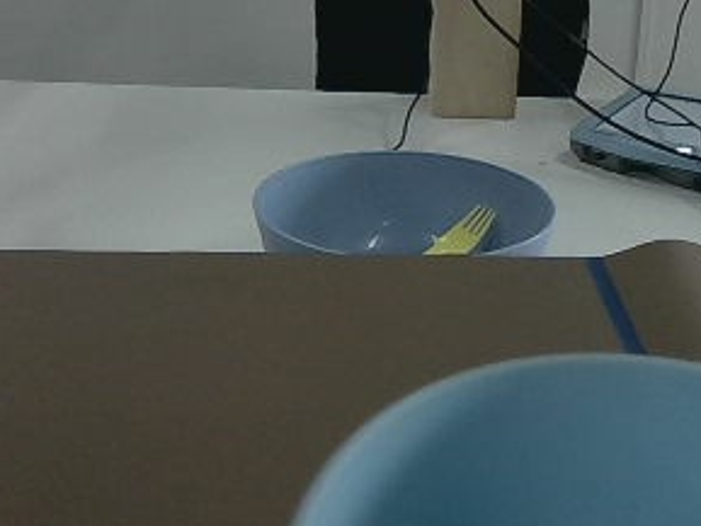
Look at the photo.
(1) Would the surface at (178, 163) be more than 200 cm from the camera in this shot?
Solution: No
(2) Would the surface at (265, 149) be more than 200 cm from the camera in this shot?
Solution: No
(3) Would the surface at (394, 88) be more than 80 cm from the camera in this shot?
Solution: Yes
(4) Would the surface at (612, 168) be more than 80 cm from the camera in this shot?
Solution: Yes
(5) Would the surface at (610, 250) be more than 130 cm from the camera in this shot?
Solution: No
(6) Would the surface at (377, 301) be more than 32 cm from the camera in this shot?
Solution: Yes
